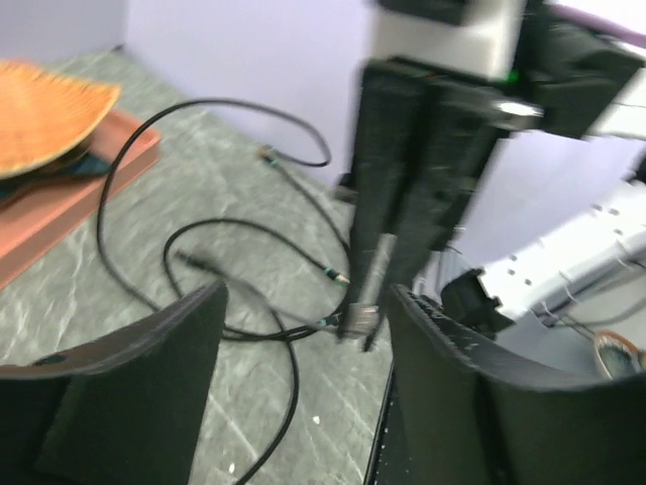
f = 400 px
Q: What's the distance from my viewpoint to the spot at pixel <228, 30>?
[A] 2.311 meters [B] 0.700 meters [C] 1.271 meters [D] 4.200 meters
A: B
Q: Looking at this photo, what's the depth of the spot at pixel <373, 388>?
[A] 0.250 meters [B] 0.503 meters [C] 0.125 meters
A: B
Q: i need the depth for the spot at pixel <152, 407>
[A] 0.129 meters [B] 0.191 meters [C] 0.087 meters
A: C
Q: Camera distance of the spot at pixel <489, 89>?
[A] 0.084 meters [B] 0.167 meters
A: B
